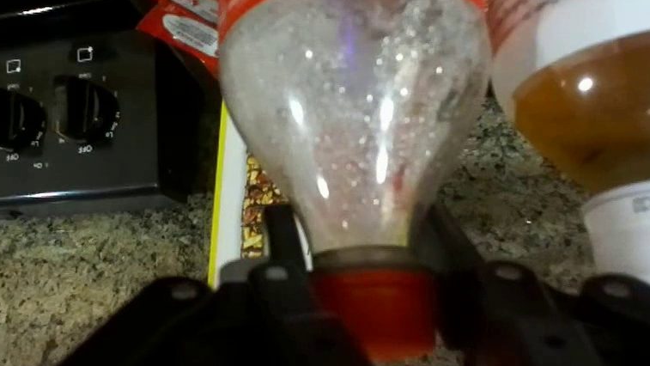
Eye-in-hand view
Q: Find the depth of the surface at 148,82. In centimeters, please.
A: It's roughly 51.2 cm from the lens.
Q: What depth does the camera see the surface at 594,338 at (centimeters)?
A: Roughly 12.4 cm from the viewpoint.
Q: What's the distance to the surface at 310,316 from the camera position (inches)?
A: Depth: 4.2 in.
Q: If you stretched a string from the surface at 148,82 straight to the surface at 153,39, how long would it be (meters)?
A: They're about 0.037 m apart.
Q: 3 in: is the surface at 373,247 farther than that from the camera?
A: yep
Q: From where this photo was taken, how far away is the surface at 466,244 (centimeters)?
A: It's roughly 15.0 cm from the lens.
